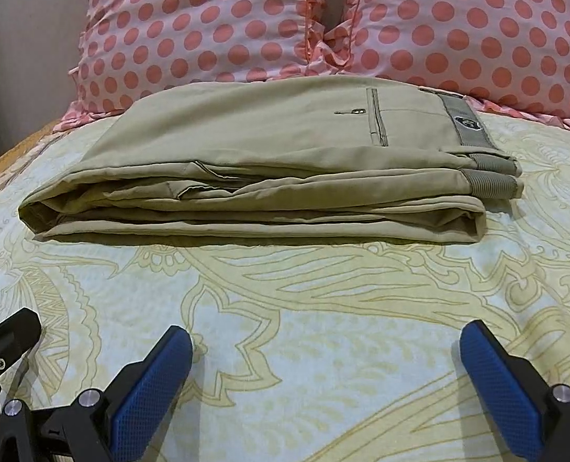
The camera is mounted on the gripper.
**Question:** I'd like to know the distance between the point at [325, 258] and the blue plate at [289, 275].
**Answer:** Not in view.

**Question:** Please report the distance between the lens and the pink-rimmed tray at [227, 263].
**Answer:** Not visible.

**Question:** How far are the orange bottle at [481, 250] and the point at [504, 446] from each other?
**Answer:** Not in this picture.

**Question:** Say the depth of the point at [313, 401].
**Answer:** 9.1 centimeters.

